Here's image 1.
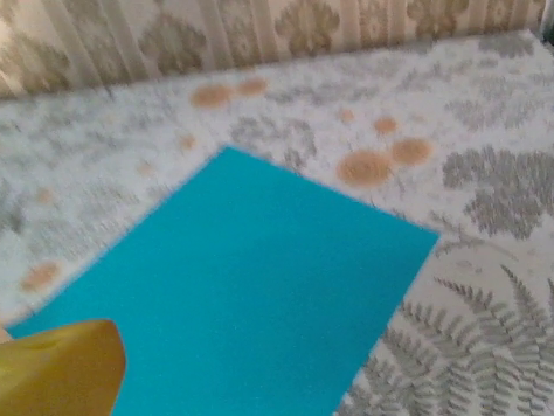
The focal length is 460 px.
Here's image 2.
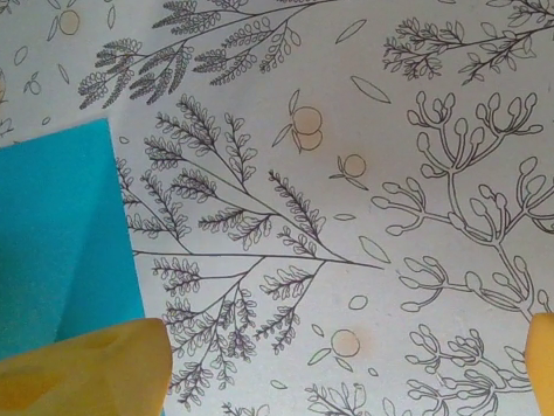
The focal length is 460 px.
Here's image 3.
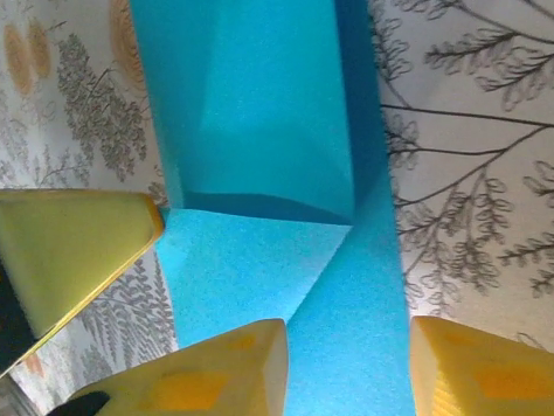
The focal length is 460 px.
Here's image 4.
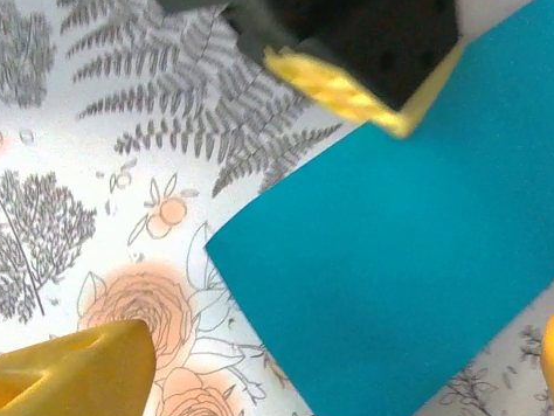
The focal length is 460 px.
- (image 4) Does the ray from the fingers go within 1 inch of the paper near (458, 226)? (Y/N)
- N
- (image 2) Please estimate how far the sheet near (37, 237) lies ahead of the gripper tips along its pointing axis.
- 3.0 inches from the fingertips.
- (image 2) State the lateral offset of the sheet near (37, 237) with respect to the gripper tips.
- That's 4.6 inches left.
